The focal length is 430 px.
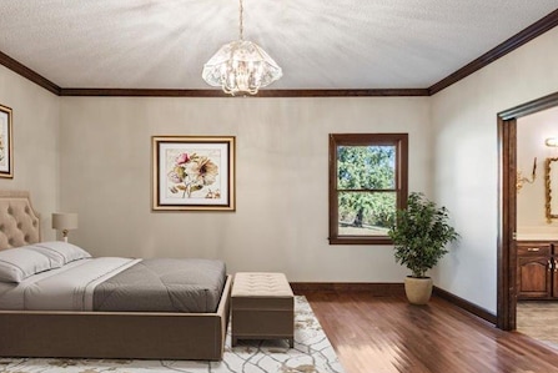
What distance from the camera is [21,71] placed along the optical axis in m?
4.52

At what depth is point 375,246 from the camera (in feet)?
19.0

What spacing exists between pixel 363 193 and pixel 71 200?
389 centimetres

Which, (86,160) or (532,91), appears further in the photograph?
(86,160)

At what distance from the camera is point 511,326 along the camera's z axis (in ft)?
13.9

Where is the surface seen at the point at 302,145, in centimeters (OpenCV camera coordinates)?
(30, -54, 576)

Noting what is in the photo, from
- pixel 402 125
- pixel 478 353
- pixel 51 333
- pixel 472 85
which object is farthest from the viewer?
pixel 402 125

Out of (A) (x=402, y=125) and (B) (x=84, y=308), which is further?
(A) (x=402, y=125)

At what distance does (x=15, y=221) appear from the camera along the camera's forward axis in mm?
4126

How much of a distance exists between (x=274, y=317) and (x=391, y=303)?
2307 mm

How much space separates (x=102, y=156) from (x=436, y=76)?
14.0 ft

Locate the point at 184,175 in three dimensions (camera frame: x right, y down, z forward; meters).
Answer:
(-1.26, -0.15, 5.59)

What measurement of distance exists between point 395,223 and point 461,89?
68.4 inches

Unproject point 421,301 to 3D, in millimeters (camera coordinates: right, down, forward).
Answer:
(1642, 1345, 5142)

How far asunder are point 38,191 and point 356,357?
4.04 metres

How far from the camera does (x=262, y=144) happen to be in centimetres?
570

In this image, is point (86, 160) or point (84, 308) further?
point (86, 160)

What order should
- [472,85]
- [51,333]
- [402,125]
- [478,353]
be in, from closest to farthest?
[51,333], [478,353], [472,85], [402,125]

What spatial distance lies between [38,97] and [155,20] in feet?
7.92

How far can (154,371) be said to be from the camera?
2911mm

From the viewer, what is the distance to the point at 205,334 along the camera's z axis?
10.0ft

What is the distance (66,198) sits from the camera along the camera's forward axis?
5.46 meters

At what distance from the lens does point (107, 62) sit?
447 centimetres
